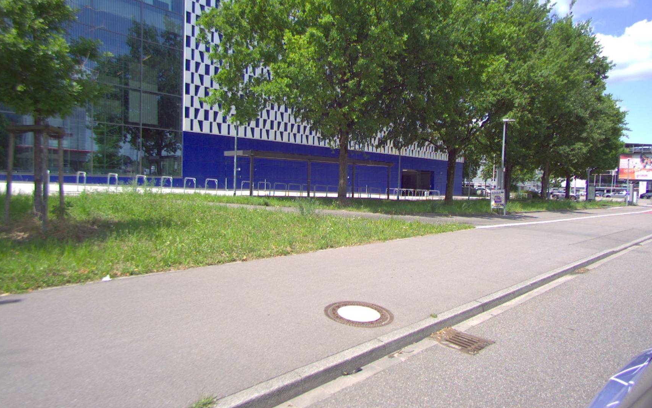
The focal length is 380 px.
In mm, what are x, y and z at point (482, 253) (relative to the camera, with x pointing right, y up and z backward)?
(3217, -982, -7877)

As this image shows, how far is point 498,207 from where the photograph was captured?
1973 centimetres

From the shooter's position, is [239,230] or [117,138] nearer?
[239,230]

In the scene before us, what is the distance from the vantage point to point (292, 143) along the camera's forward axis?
31720mm

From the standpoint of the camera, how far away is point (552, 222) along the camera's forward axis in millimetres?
15069

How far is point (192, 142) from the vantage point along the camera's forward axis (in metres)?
25.4

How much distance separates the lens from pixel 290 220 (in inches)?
393

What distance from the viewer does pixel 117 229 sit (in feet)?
24.0

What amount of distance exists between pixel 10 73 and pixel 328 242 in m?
6.27

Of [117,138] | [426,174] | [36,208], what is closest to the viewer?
[36,208]

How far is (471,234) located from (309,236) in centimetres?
492

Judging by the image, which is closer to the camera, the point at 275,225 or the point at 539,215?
the point at 275,225

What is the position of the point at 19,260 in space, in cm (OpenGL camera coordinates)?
(-375, -66, -457)

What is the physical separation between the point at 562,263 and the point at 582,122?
105ft

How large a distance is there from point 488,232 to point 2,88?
1146 cm

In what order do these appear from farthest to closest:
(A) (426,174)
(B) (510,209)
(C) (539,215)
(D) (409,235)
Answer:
1. (A) (426,174)
2. (B) (510,209)
3. (C) (539,215)
4. (D) (409,235)

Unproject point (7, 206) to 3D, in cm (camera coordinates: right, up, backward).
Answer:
(-658, -4, -766)

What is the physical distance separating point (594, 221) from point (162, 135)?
3831 centimetres

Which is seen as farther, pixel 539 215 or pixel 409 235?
pixel 539 215

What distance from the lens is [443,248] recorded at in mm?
8222

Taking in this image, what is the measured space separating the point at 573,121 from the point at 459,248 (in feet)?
115

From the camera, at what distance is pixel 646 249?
405 inches

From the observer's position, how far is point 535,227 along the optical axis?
13.2m
